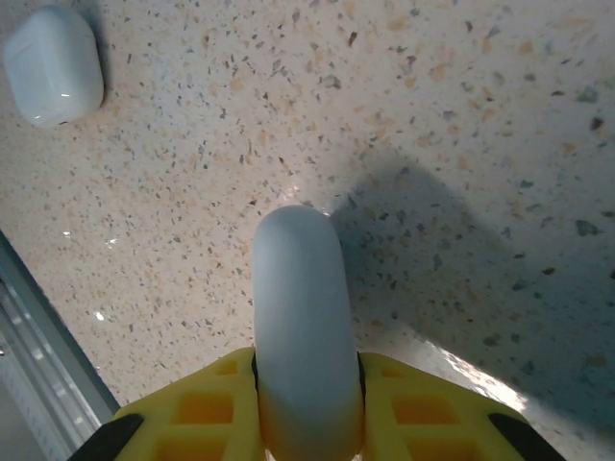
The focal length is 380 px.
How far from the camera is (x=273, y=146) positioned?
12.1 centimetres

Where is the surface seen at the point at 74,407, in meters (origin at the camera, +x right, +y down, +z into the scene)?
(-0.174, 0.129, 0.276)

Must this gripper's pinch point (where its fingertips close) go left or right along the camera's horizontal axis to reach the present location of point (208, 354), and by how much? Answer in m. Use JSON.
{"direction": "left", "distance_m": 0.045}

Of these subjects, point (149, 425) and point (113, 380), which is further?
point (113, 380)

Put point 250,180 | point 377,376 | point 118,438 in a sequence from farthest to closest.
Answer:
point 250,180, point 377,376, point 118,438

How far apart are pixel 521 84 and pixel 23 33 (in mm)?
194

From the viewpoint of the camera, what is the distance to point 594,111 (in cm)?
7.4

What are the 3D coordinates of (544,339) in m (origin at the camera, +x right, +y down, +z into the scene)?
(0.055, 0.025, 0.087)

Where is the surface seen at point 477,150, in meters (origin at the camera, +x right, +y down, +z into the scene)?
(0.039, -0.020, 0.087)

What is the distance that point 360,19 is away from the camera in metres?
0.096

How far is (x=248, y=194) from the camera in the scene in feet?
0.430

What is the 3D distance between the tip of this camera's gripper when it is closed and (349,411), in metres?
0.020

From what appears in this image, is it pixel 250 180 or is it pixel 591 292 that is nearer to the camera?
pixel 591 292

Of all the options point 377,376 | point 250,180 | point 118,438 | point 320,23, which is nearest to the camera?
point 118,438

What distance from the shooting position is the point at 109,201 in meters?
0.186

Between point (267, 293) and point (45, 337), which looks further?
point (45, 337)

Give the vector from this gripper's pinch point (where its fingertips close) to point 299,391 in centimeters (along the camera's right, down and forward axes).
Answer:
(-0.3, -0.4, -2.0)

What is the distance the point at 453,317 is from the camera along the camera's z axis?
9.8 centimetres

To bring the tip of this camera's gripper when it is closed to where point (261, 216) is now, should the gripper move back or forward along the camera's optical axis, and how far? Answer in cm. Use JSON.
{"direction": "forward", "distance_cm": 3.7}

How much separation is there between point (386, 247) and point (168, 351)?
130 millimetres

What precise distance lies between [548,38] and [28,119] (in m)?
0.213

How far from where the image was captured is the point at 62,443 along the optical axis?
1.003 feet

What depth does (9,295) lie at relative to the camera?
0.312 metres

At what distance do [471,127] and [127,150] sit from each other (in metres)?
0.145

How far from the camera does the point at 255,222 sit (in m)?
0.132

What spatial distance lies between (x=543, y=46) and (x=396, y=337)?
79 millimetres

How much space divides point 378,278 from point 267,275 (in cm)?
4.0
